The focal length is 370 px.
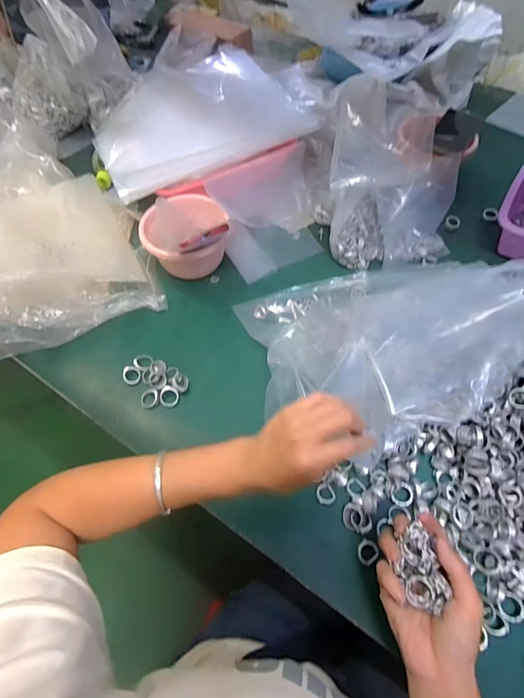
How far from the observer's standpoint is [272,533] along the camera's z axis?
0.449 m

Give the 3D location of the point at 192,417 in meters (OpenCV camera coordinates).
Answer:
(-0.100, 0.099, 0.534)

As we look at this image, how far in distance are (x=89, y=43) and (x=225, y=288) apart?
0.417 m

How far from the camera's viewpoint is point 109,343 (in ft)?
1.967

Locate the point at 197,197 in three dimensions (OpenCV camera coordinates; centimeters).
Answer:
(-10.7, -25.0, 61.7)

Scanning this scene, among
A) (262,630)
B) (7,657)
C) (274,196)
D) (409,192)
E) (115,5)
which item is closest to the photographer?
(7,657)

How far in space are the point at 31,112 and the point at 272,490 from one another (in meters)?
0.990

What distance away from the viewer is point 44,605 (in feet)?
0.804

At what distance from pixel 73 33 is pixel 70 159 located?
0.408 metres

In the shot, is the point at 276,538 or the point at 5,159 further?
the point at 5,159

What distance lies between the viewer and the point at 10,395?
3.866 ft

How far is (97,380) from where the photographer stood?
561 mm

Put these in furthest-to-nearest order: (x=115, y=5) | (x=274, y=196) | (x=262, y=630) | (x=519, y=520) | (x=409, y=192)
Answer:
(x=115, y=5) > (x=274, y=196) > (x=409, y=192) > (x=262, y=630) > (x=519, y=520)

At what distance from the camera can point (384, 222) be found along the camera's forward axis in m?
0.641

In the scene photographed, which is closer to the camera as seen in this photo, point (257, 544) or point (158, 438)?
point (257, 544)

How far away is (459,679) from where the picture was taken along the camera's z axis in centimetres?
29.7

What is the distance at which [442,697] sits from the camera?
0.981ft

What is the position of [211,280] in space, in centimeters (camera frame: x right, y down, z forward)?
(-9.1, -12.3, 66.6)

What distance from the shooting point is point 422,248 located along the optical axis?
0.672 meters

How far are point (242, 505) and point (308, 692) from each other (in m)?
0.219

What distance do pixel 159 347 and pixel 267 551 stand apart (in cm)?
33.4

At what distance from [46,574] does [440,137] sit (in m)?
1.061

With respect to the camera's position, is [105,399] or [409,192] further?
[409,192]
